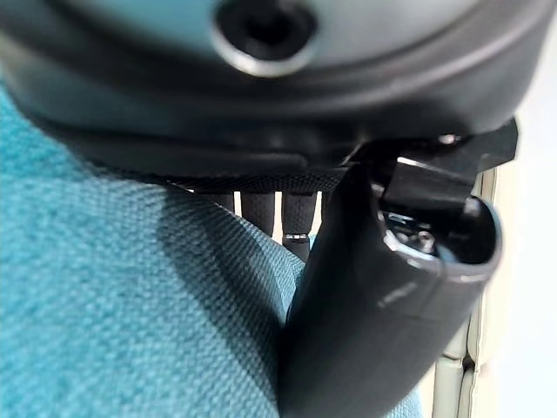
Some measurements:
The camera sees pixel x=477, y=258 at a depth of 6.1 centimeters.
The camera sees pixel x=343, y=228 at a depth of 6.6 centimeters.
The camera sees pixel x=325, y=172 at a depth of 8.0 centimeters.
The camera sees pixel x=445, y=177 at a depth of 6.2 centimeters.
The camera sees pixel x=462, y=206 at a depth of 6.6 centimeters.
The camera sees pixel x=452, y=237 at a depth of 6.5 centimeters.
